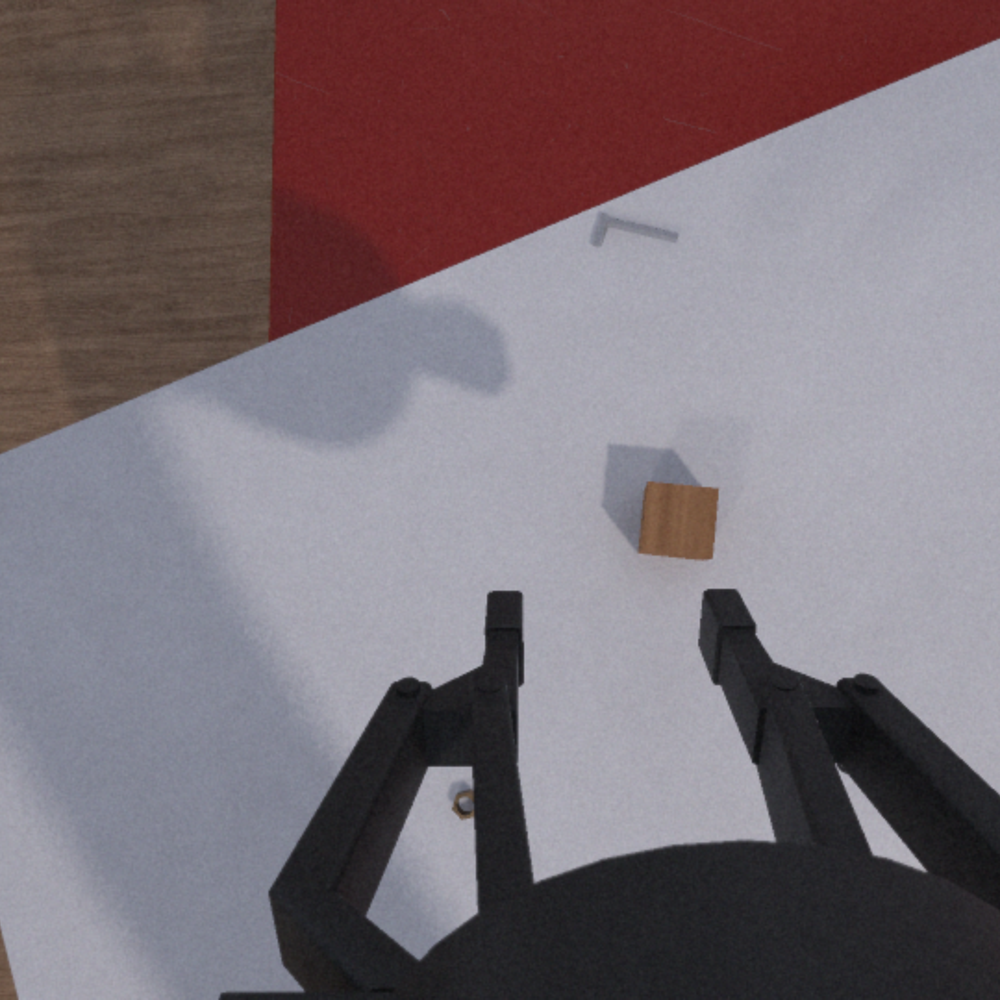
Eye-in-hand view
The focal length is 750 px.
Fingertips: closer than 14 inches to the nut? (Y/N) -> Y
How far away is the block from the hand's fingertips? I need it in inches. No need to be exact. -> about 4 inches
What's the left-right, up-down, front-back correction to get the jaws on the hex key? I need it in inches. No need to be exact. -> 1 inch to the right / 3 inches up / 7 inches forward
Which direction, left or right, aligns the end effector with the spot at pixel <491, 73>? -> left
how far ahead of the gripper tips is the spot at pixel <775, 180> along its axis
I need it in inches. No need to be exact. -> about 8 inches
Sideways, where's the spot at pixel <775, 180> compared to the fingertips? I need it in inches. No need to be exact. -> 3 inches to the right
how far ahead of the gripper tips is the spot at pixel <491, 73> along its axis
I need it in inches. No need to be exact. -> about 9 inches
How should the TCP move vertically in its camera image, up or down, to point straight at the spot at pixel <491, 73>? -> up
